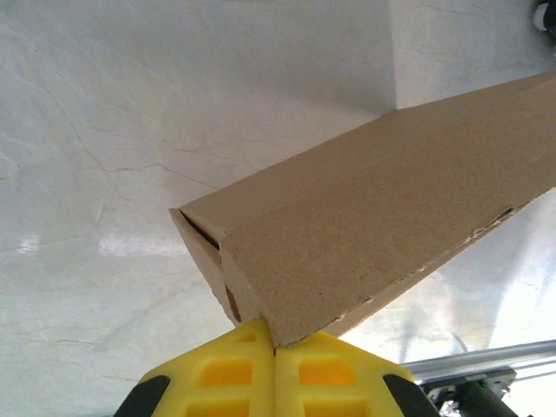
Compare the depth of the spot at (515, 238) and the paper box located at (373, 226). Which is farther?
The spot at (515, 238)
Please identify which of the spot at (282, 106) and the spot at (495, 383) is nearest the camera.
The spot at (282, 106)
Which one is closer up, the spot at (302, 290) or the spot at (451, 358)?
The spot at (302, 290)
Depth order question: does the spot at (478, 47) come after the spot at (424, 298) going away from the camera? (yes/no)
No
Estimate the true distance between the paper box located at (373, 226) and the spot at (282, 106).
0.175 meters
